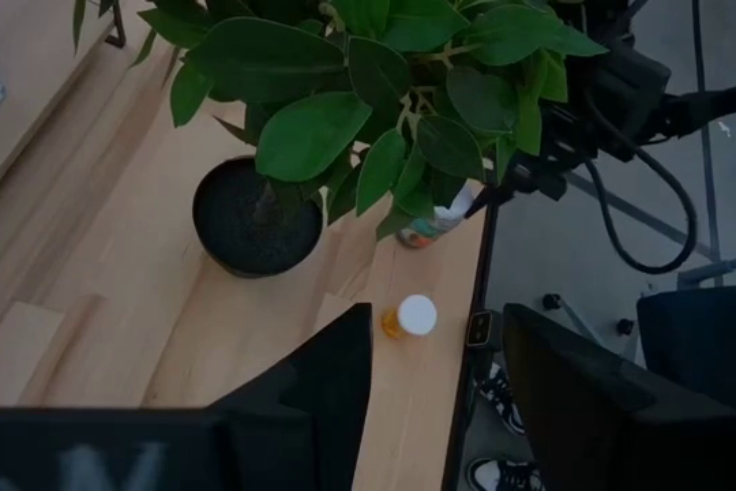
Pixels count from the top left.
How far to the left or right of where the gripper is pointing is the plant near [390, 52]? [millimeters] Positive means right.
-14

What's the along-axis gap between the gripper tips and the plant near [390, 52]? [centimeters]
5.5

